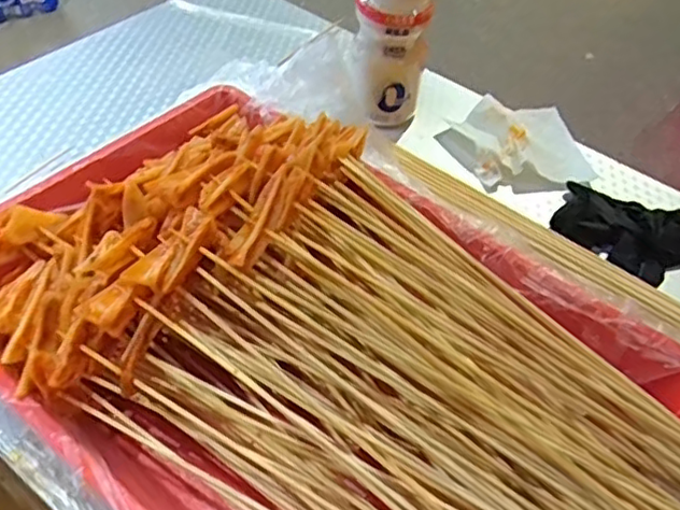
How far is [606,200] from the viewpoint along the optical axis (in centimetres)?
53.4

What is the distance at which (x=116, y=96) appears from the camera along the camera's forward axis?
614 millimetres

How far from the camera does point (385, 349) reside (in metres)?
0.380

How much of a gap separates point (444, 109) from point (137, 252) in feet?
1.339

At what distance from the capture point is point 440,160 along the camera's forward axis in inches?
23.39

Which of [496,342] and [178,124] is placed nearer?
[496,342]

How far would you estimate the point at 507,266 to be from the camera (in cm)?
40.5

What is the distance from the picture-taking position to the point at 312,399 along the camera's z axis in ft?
1.240

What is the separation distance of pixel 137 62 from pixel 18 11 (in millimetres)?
1496

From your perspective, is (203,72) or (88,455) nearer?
(88,455)

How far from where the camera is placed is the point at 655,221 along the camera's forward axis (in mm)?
500

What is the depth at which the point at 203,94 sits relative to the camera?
0.508 m

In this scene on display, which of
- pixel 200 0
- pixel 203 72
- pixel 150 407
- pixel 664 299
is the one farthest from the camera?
pixel 200 0

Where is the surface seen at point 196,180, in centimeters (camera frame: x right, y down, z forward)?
(-6.9, -3.6, 32.4)

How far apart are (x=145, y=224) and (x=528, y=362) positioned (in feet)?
0.692

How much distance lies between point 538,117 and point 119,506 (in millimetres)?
489

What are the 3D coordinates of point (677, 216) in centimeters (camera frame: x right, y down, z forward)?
(25.7, -2.9, 50.4)

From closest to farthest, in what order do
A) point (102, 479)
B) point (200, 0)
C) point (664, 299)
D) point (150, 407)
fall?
point (102, 479)
point (150, 407)
point (664, 299)
point (200, 0)

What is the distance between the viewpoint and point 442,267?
376mm

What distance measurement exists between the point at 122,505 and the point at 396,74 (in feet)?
1.320

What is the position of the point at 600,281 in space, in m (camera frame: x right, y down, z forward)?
(0.188, 0.019, 0.479)

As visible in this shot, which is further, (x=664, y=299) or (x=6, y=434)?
(x=664, y=299)

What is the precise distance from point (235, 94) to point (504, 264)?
245 mm
